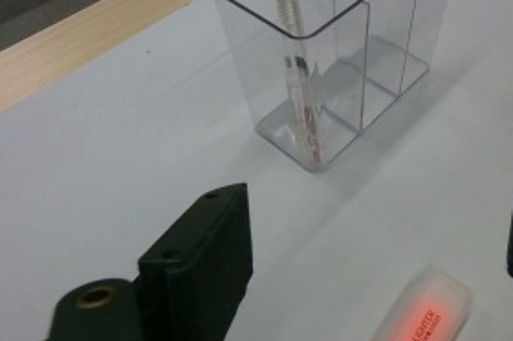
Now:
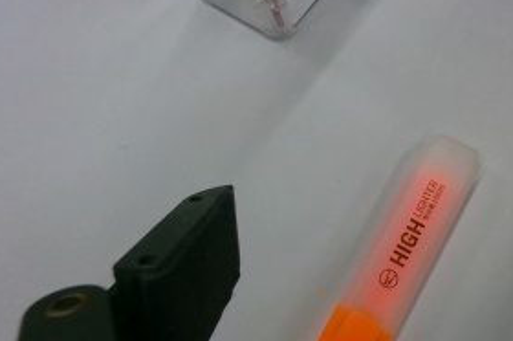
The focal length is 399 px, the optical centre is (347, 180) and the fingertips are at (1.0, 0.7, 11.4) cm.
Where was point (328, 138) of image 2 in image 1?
[346, 259]
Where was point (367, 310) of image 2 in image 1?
out of view
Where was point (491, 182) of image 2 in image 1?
[481, 318]
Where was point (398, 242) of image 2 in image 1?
out of view
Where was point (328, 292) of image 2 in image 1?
out of view
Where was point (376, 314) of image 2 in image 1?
out of view
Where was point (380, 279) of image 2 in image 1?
out of view
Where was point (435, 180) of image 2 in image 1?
[432, 310]
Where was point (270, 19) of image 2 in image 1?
[309, 154]
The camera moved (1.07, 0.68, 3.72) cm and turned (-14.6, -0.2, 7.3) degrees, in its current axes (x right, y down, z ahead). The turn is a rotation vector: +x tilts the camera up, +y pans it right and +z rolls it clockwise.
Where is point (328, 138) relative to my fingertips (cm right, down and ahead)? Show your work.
Same point in image 1: (346, 259)
Lens distortion: small
Without the rotation = (346, 259) rotated by (14.6, 0.2, -7.3) degrees = (351, 156)
Shift in x = 351 - 328 = 23 px
Pixels from centre = 351 - 347 = 4 px
Depth = (focal length * move right - pixels from centre * move ahead) / shift = (399 * 1.07 - 4 * 3.72) / 23 = (426.93 - 14.88) / 23 = 412.05 / 23 = 17.9 cm
Right of the camera = (x - centre x) * depth / focal length = (328 - 347) * 17.9 / 399 = -0.9 cm
Down from the camera = (y - centre y) * depth / focal length = (138 - 180) * 17.9 / 399 = -1.9 cm
Offset = (right, down, depth) - fingertips = (-0.9, -1.9, 17.9) - (1.0, 0.7, 11.4) = (-1.9, -2.6, 6.5) cm
Between the fingers? no
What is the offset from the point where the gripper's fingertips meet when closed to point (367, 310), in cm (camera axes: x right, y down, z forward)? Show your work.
Same point in image 1: out of view, so can't triangulate
Depth by eye ≈ 14.8 cm
Right of the camera = (x - centre x) * depth / focal length = (367 - 347) * 14.8 / 399 = 0.7 cm
Down from the camera = (y - centre y) * depth / focal length = (310 - 180) * 14.8 / 399 = 4.8 cm
Offset = (right, down, depth) - fingertips = (0.7, 4.8, 14.8) - (1.0, 0.7, 11.4) = (-0.3, 4.1, 3.4) cm
Between the fingers? no
